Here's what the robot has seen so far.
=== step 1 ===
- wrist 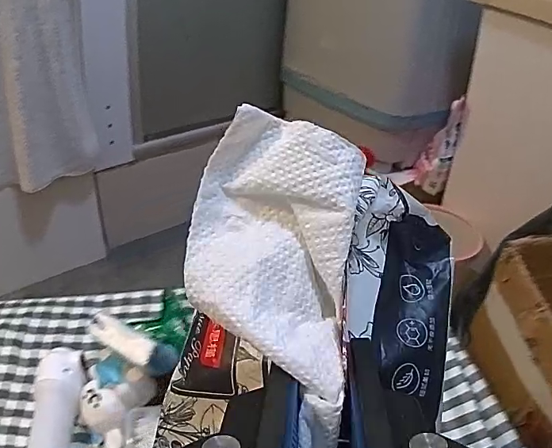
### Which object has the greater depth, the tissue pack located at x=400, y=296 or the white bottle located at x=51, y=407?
Comparing the white bottle located at x=51, y=407 and the tissue pack located at x=400, y=296, the more distant object is the white bottle.

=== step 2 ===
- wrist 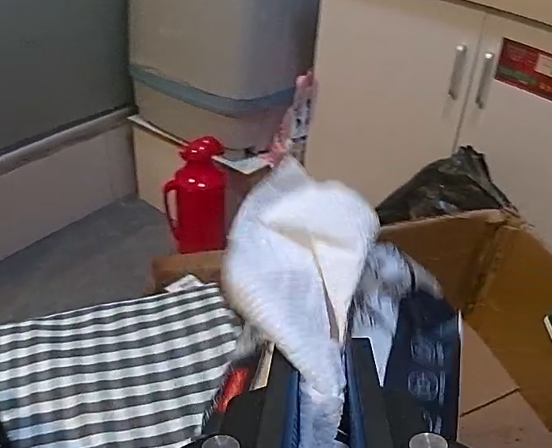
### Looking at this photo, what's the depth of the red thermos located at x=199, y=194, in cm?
From the lens, the red thermos located at x=199, y=194 is about 107.3 cm away.

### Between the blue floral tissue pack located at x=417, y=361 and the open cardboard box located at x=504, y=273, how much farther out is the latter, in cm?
Relative to the camera, the open cardboard box located at x=504, y=273 is deeper than the blue floral tissue pack located at x=417, y=361 by 29.9 cm.

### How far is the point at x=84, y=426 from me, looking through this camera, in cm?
The depth of the point at x=84, y=426 is 32.6 cm.

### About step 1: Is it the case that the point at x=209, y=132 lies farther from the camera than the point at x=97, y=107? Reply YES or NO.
YES

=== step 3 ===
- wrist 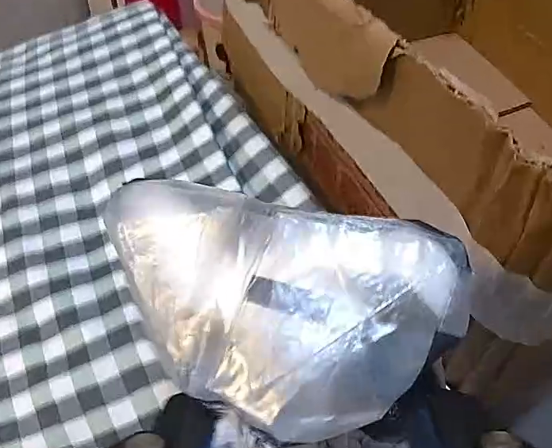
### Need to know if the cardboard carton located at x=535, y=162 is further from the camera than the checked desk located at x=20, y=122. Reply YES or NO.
NO

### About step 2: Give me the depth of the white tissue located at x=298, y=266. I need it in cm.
The camera depth at the white tissue located at x=298, y=266 is 12.1 cm.

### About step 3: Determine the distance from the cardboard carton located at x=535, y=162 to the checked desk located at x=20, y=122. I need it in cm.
Taking depth into account, the cardboard carton located at x=535, y=162 and the checked desk located at x=20, y=122 are 27.2 cm apart.

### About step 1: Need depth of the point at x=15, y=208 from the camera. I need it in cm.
Judging by eye, the point at x=15, y=208 is 109.0 cm from the camera.

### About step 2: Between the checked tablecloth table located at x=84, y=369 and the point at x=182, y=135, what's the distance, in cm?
A string stretched from the checked tablecloth table located at x=84, y=369 to the point at x=182, y=135 would measure 95.4 cm.

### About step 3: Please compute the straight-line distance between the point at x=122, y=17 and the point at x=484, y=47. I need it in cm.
Between the point at x=122, y=17 and the point at x=484, y=47, the distance is 29.6 cm.

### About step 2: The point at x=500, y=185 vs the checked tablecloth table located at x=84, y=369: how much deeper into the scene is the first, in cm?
How much farther the point at x=500, y=185 is than the checked tablecloth table located at x=84, y=369 from the camera: 48.1 cm.

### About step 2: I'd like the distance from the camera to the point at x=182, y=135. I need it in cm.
The camera is separated from the point at x=182, y=135 by 125.0 cm.

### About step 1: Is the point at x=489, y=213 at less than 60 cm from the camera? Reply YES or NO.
NO

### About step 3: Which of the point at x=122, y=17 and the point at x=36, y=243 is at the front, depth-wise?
Comparing how far the point at x=122, y=17 and the point at x=36, y=243 are from the camera, the nearer is the point at x=36, y=243.

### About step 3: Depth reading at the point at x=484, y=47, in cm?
The distance from the camera to the point at x=484, y=47 comes out to 37.5 cm.

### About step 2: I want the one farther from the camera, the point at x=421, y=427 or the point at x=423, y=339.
Of the point at x=421, y=427 and the point at x=423, y=339, the camera is farther from the point at x=423, y=339.

